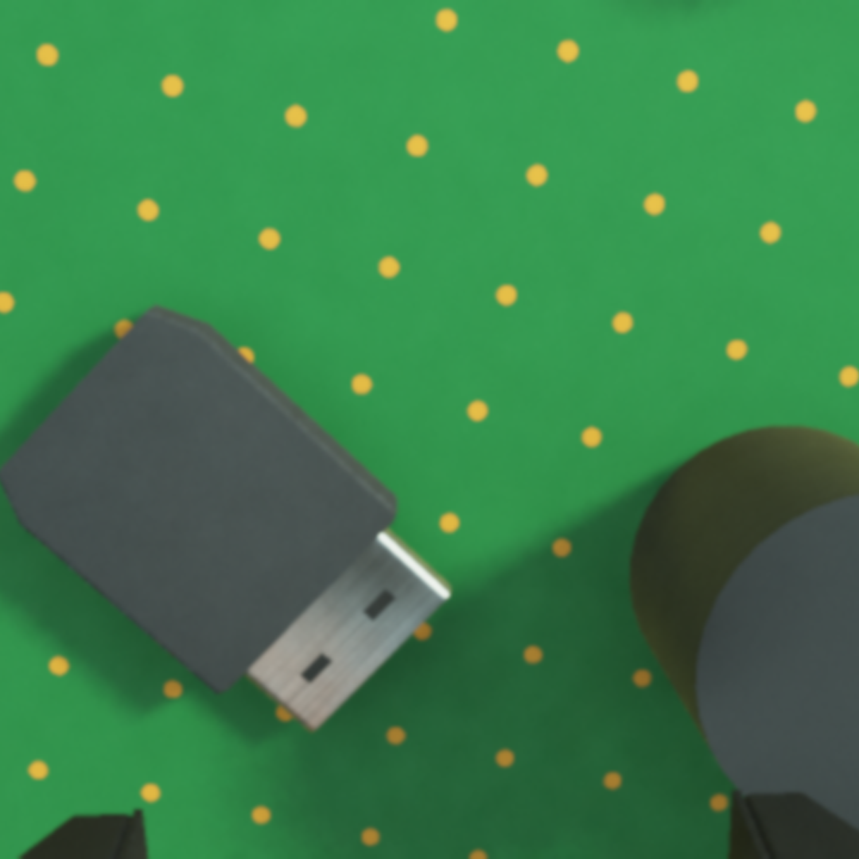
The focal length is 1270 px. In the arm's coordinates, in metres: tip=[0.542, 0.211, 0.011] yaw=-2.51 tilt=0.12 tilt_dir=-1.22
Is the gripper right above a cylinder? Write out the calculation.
Cylinder: at (845, 628)
Spot straight below the gripper: (416, 625)
Error right in the picture: about 0.041 m
Error up in the picture: about 0.011 m
Picture right, in the arm's axes = (cos(yaw), sin(yaw)) = (cos(-2.51), sin(-2.51)) = (-0.807, -0.590)
Picture up, in the arm's axes = (-sin(yaw), cos(yaw)) = (0.590, -0.807)
Move = error right * picture right + error up * picture up = 0.041 * (-0.807, -0.590) + 0.011 * (0.590, -0.807) = (-0.027, -0.033) m
Goal = tip + move = (0.542, 0.211) + (-0.027, -0.033) = (0.515, 0.178) m
Length of the move = sqrt((-0.027)^2 + (-0.033)^2) = 0.043 m
Lined up (within 0.02 m)? 0.043 >= 0.02, so no
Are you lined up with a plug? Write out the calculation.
Plug: at (223, 518)
Spot straight below the gripper: (416, 625)
Error right in the picture: about -0.023 m
Error up in the picture: about 0.017 m
Picture right, in the arm's axes = (cos(yaw), sin(yaw)) = (cos(-2.51), sin(-2.51)) = (-0.807, -0.590)
Picture up, in the arm's axes = (-sin(yaw), cos(yaw)) = (0.590, -0.807)
Move = error right * picture right + error up * picture up = -0.023 * (-0.807, -0.590) + 0.017 * (0.590, -0.807) = (0.029, 0.000) m
Goal = tip + move = (0.542, 0.211) + (0.029, 0.000) = (0.571, 0.211) m
Length of the move = sqrt(0.029^2 + 0.000^2) = 0.029 m
Lined up (within 0.02 m)? 0.029 >= 0.02, so no
